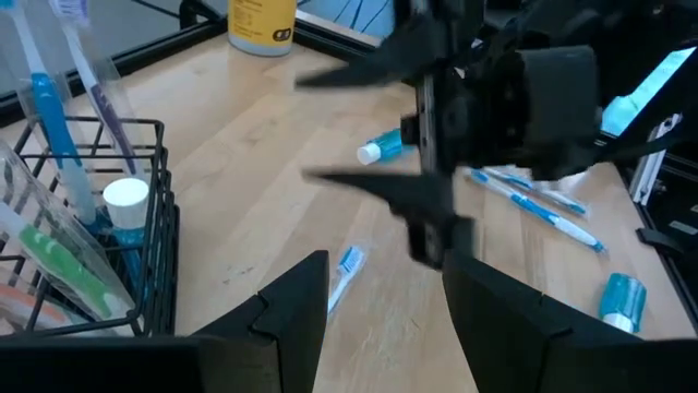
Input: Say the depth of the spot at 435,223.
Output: It's roughly 209 millimeters from the lens.
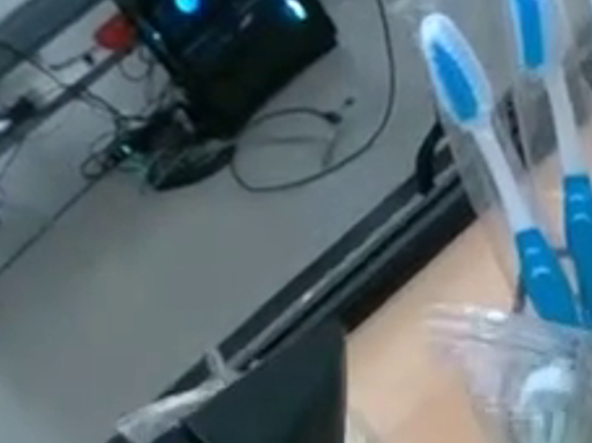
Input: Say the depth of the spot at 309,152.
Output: It's roughly 2238 millimeters from the lens.
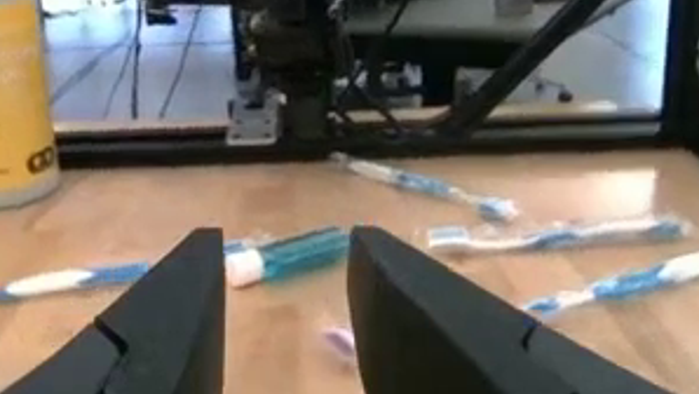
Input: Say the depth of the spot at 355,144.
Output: It's roughly 766 millimeters from the lens.
